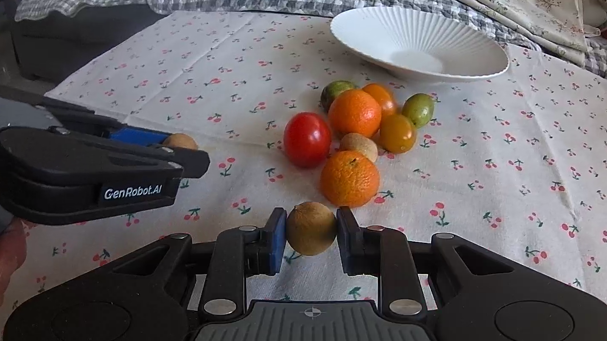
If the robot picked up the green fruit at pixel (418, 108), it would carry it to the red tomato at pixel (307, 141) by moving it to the left in the frame.
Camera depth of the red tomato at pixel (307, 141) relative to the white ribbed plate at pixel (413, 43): closer.
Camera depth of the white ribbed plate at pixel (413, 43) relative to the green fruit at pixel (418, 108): farther.
